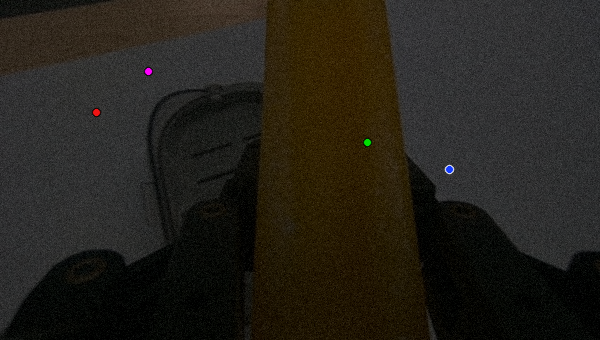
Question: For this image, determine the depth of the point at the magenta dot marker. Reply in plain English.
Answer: The camera is 0.221 metres from the point at the magenta dot marker.

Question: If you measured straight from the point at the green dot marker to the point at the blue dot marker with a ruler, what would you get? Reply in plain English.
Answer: roughly 0.193 metres

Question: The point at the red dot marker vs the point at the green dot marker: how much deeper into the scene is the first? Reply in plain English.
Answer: That's about 0.127 metres.

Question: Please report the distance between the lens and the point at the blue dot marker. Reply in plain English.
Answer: The point at the blue dot marker sits about 0.242 metres away.

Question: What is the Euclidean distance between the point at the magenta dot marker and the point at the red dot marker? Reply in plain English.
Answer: Estimated: 0.046 metres.

